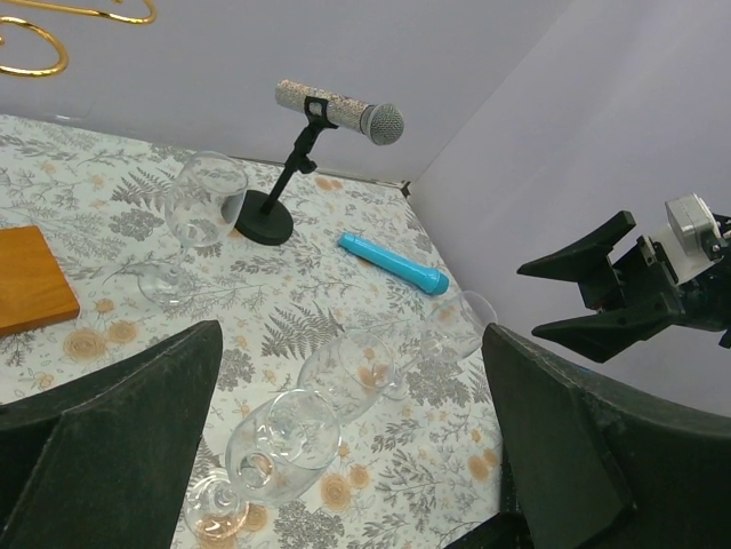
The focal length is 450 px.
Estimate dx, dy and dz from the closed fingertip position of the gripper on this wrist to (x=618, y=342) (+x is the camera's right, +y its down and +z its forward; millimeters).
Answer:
(256, 44, 283)

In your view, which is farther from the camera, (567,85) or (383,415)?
(567,85)

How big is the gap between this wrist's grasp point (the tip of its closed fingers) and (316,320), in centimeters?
54.2

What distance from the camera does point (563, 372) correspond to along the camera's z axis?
0.099 metres

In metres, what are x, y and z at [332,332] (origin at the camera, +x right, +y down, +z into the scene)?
(-0.036, 0.082, 0.690)

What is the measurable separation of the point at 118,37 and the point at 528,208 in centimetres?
76.5

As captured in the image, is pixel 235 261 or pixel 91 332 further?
pixel 235 261

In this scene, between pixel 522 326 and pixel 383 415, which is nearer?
pixel 383 415

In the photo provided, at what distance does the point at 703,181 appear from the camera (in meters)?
0.682

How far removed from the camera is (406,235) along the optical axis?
39.30 inches

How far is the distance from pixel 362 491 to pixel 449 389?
0.266 meters

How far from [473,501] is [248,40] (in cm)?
76.2

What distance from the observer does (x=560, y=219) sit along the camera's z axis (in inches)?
33.73

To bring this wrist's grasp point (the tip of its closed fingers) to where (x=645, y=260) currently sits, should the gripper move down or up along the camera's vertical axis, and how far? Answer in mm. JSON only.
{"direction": "up", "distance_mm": 36}

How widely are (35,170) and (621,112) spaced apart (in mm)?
918

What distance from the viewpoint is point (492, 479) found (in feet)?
2.240

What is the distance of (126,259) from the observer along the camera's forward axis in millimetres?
568

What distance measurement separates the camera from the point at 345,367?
0.624m

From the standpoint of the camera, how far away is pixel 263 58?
0.718m

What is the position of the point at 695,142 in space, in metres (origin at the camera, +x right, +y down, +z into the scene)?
(0.529, -0.213, 0.691)

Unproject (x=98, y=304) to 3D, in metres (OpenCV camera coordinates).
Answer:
(-0.296, 0.030, 0.511)

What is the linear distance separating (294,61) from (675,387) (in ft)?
2.708

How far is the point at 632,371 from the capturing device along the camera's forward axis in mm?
772

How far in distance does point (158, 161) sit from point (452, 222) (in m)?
0.652

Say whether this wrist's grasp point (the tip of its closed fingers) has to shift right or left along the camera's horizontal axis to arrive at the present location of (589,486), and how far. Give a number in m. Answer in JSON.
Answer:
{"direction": "right", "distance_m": 0.044}

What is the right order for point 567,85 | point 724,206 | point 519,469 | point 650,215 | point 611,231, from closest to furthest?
1. point 519,469
2. point 611,231
3. point 724,206
4. point 650,215
5. point 567,85

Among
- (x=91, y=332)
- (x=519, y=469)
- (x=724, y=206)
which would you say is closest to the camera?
(x=519, y=469)
